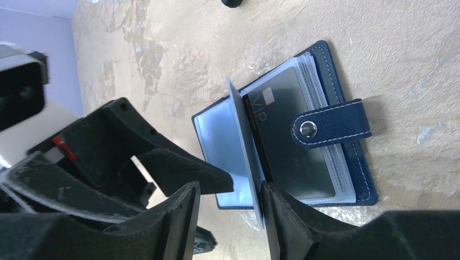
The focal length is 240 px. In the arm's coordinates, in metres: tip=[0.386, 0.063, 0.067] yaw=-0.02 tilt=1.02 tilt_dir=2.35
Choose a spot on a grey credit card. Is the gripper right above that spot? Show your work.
Grey credit card: at (294, 167)
Going straight down, the gripper lands at: (254, 168)
Gap right in the picture ≈ 0.018 m
Gap up in the picture ≈ 0.000 m
Picture right, in the arm's axes = (cos(yaw), sin(yaw)) = (cos(-0.02), sin(-0.02)) = (1.000, -0.020)
Picture up, in the arm's axes = (-sin(yaw), cos(yaw)) = (0.020, 1.000)
Move = gap right * picture right + gap up * picture up = 0.018 * (1.000, -0.020) + 0.000 * (0.020, 1.000) = (0.018, 0.000) m
New position = tip + move = (0.386, 0.063) + (0.018, 0.000) = (0.404, 0.063) m
Distance to move = sqrt(0.018^2 + 0.000^2) = 0.018 m
Lined up (within 0.02 m)? 0.018 < 0.02, so yes
